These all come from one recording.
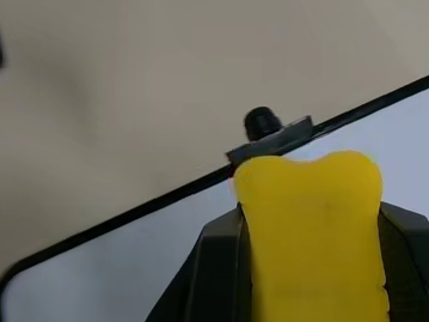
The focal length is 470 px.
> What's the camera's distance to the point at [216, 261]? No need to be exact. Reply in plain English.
Relative to the camera, the point at [216, 261] sits at a depth of 8 cm.
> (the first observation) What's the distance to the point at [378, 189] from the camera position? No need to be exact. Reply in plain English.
From where the picture was taken, the point at [378, 189] is about 10 cm away.
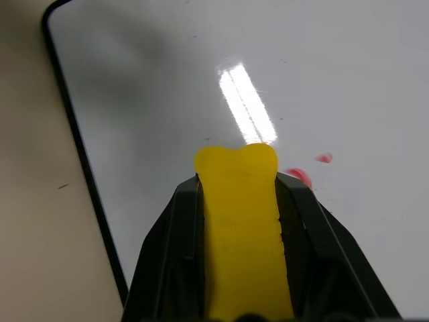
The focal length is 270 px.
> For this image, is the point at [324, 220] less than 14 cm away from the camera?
yes
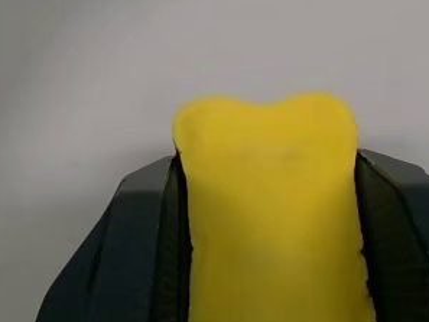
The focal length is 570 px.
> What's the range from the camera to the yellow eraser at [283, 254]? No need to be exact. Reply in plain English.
From where the picture was taken, the yellow eraser at [283, 254] is about 9 cm away.
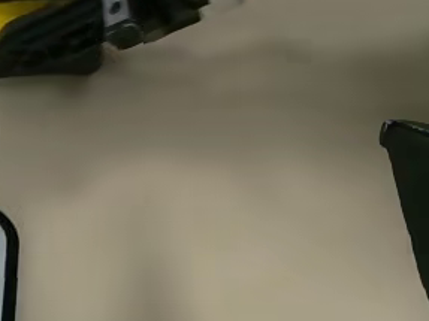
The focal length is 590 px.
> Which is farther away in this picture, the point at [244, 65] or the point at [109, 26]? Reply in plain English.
Comparing how far the point at [244, 65] and the point at [109, 26] are from the camera, the farther is the point at [244, 65].
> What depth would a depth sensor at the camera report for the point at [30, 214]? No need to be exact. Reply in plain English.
The camera sees the point at [30, 214] at a depth of 23 cm.
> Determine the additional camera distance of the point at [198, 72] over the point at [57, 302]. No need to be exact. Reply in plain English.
The front-to-back separation from the point at [57, 302] back to the point at [198, 72] is 7 cm.
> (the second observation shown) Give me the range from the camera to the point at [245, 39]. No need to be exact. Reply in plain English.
The z-distance from the camera to the point at [245, 39] is 14 cm.
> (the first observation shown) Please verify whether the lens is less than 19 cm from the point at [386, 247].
yes
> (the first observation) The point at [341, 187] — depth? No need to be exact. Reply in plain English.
Looking through the camera, the point at [341, 187] is about 9 cm away.
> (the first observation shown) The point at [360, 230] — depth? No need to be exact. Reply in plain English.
Relative to the camera, the point at [360, 230] sits at a depth of 9 cm.
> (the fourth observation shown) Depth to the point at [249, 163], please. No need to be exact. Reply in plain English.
Measured from the camera, the point at [249, 163] is 24 cm away.
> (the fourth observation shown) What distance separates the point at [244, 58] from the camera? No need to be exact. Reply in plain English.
The point at [244, 58] lies at roughly 28 cm from the camera.
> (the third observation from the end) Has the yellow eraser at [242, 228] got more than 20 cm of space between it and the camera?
no
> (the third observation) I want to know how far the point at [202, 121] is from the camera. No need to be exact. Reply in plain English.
From where the picture was taken, the point at [202, 121] is about 10 cm away.
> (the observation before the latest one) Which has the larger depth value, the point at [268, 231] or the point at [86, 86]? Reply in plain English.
Out of the point at [268, 231] and the point at [86, 86], the one further from the camera is the point at [86, 86].
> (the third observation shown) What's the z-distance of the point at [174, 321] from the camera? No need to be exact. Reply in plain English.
The range from the camera to the point at [174, 321] is 7 cm.
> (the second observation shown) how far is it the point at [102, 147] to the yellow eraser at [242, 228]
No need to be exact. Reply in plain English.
The point at [102, 147] and the yellow eraser at [242, 228] are 9 cm apart.
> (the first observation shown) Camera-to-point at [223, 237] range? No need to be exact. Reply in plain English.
Looking through the camera, the point at [223, 237] is about 8 cm away.
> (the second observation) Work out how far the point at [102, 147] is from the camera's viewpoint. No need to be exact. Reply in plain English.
The distance between the camera and the point at [102, 147] comes out to 13 cm.
